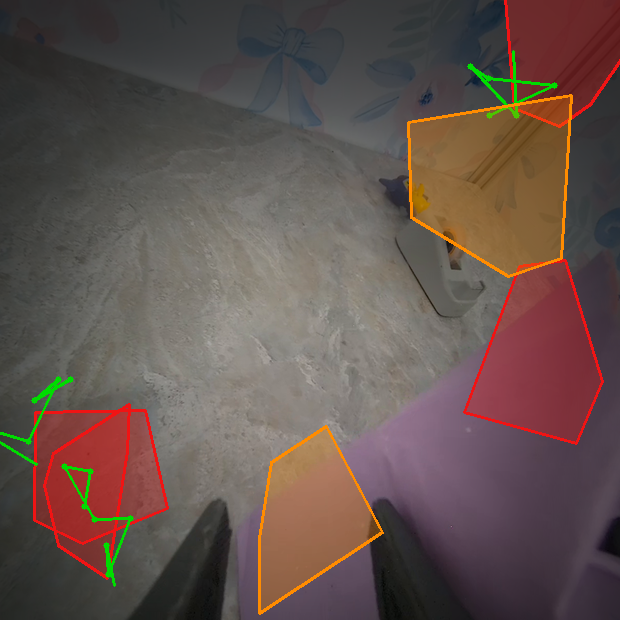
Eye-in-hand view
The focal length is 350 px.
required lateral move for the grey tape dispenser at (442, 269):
Right.
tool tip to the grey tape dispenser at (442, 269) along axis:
31.5 centimetres.
